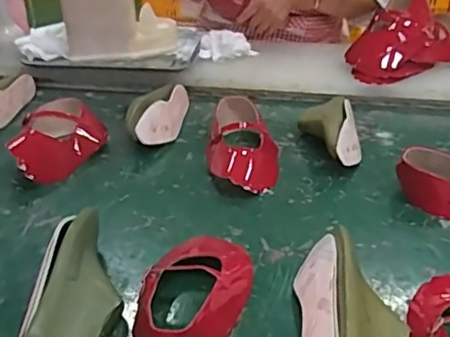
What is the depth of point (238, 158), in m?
0.99
